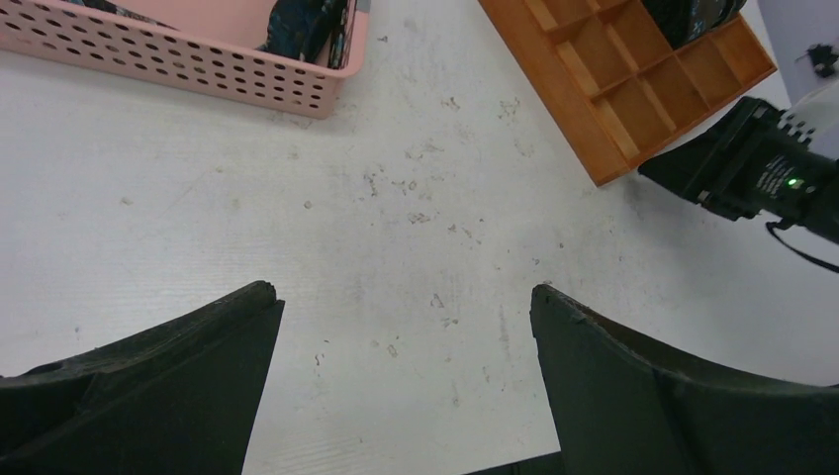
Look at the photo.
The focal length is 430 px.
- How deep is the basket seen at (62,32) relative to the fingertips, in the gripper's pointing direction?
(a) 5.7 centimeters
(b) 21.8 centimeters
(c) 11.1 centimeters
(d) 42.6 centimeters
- (b)
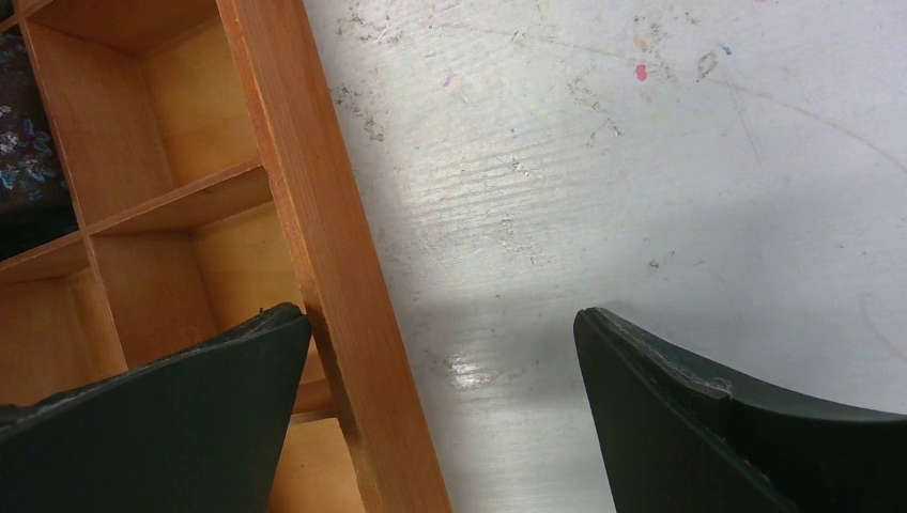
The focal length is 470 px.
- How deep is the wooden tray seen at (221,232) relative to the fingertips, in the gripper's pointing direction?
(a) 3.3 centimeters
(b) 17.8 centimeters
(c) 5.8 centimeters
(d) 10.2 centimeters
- (c)
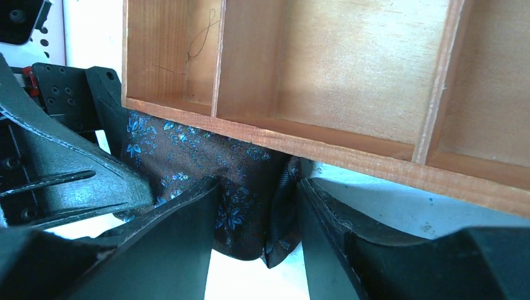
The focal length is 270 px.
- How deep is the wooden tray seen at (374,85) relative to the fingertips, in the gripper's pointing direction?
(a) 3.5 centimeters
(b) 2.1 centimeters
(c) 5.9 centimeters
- (b)
